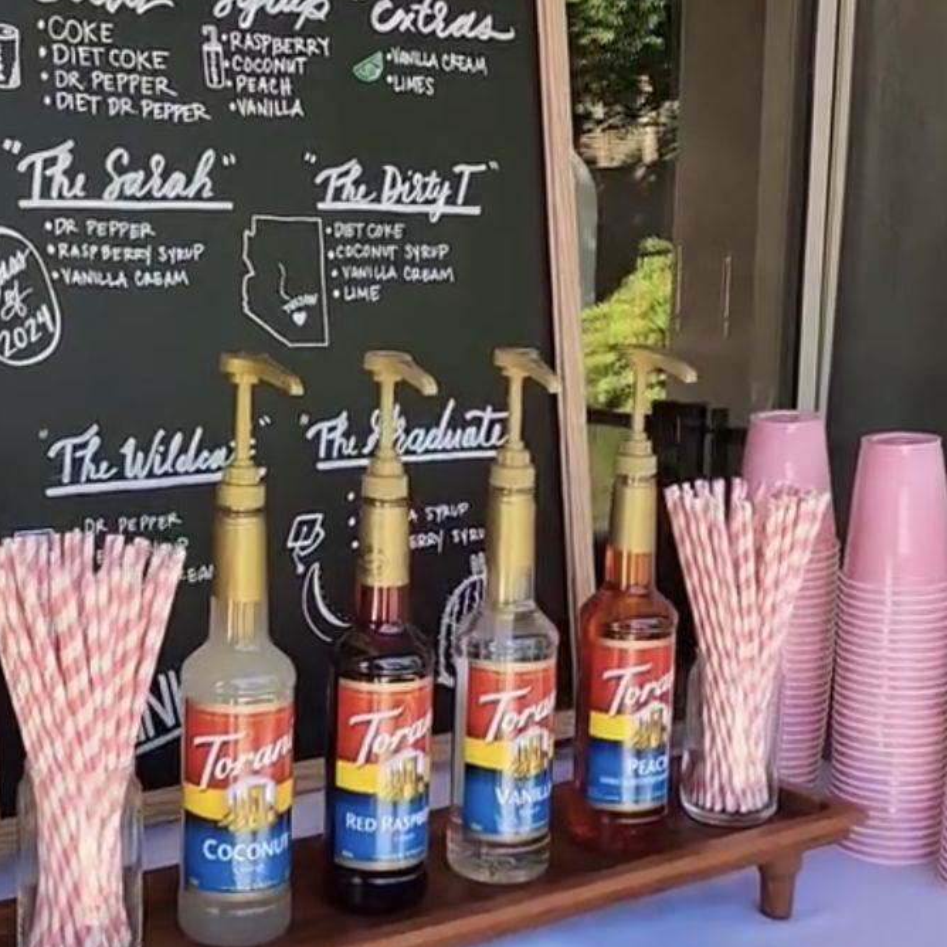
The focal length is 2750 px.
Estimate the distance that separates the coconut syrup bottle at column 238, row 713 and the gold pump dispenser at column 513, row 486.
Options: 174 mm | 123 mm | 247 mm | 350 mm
247 mm
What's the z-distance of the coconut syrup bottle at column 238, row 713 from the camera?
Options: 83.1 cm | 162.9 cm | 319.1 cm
162.9 cm
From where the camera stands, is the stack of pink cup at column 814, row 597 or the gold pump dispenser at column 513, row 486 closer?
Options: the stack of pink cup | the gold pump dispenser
the gold pump dispenser
